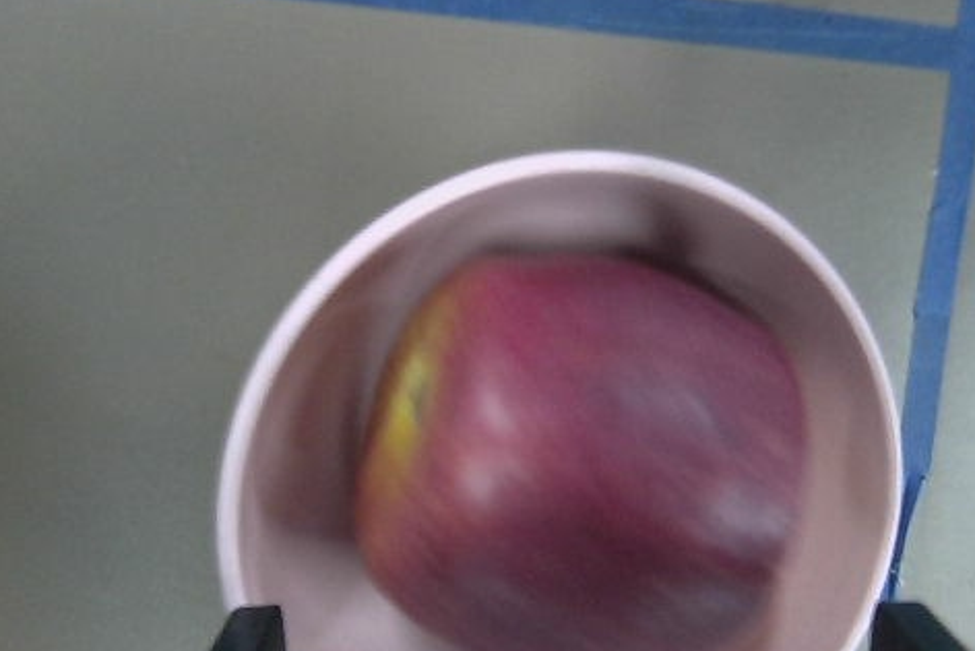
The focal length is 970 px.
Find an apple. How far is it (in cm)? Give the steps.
Pixel: (577, 492)
Opposite edges: (370, 415), (795, 521)
Apparent size = √((795 - 370)² + (521 - 415)²) = 438 px
Actual size ≈ 7.3 cm
Depth = focal length × actual size / apparent size = 970 × 7.3 / 438 = 16.2 cm
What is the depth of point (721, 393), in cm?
15.7
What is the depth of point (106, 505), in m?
0.197
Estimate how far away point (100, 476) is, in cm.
19.6
